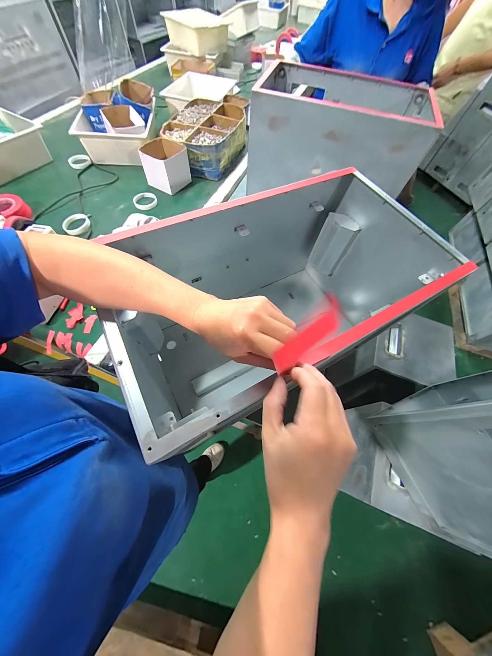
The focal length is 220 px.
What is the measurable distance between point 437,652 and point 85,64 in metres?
3.366

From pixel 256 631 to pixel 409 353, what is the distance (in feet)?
3.126

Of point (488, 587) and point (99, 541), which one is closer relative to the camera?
point (99, 541)

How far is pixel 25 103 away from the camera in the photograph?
110.9 centimetres

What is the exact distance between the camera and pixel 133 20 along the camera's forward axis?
1597 mm

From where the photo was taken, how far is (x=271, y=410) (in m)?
0.187

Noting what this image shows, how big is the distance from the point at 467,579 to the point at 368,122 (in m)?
1.863

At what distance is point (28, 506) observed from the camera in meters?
0.149

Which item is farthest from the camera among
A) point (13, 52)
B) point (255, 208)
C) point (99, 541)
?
point (13, 52)

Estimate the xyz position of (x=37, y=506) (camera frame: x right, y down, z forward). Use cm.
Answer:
(-14.5, 12.4, 15.1)

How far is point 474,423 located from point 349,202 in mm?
521

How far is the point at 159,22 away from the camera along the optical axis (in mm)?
1625

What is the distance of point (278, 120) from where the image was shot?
65.2cm

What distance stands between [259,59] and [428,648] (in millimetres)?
3292

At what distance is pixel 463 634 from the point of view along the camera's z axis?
2.681 ft

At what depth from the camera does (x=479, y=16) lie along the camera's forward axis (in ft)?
3.605

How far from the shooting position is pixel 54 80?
1.230 metres

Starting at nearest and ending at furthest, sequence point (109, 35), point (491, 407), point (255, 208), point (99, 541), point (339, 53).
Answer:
point (99, 541) < point (491, 407) < point (255, 208) < point (339, 53) < point (109, 35)

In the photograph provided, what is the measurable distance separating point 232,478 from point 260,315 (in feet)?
3.775

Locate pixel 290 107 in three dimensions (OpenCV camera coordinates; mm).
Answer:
(127, -627, 615)

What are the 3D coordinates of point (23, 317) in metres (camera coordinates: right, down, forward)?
(-0.233, -0.011, 0.227)

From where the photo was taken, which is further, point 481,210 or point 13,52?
point 481,210

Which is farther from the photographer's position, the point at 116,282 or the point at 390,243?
the point at 390,243
